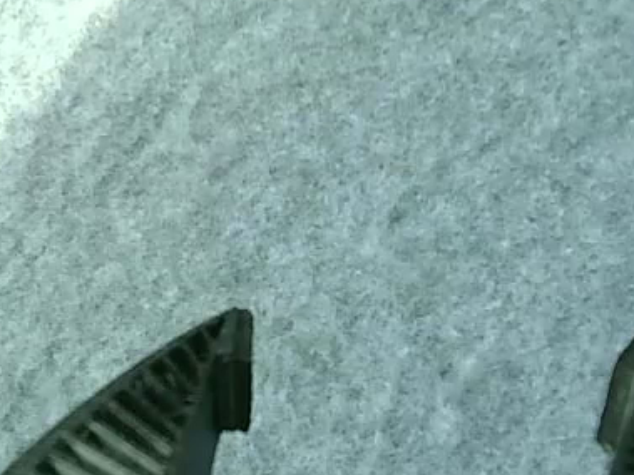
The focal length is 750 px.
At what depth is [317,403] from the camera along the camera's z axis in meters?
0.186

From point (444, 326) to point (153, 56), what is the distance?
0.326 feet

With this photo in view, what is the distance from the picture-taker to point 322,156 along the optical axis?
18.3cm

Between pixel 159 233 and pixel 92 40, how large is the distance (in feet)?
0.176

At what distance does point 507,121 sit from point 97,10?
4.26 inches

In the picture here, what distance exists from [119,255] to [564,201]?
0.110 m

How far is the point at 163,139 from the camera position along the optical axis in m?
0.191

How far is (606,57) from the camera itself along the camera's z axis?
16.8 cm

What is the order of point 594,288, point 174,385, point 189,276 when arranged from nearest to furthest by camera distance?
point 174,385 → point 594,288 → point 189,276

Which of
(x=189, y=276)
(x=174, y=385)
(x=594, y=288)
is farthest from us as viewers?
(x=189, y=276)

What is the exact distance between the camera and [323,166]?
18.3 centimetres

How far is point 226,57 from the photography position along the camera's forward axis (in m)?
0.187

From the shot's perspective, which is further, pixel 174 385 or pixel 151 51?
pixel 151 51

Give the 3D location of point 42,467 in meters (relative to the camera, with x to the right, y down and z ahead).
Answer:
(-0.032, 0.027, 0.089)

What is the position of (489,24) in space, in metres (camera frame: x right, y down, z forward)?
(0.040, -0.049, 0.173)

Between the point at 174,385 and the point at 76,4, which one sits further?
the point at 76,4

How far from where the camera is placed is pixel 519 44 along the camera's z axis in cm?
17.2

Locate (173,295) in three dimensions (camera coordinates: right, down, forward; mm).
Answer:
(-37, 15, 193)

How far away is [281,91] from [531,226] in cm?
6.7

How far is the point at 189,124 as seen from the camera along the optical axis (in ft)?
0.622

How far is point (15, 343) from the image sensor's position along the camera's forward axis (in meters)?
0.203

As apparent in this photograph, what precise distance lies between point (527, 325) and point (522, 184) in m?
0.032
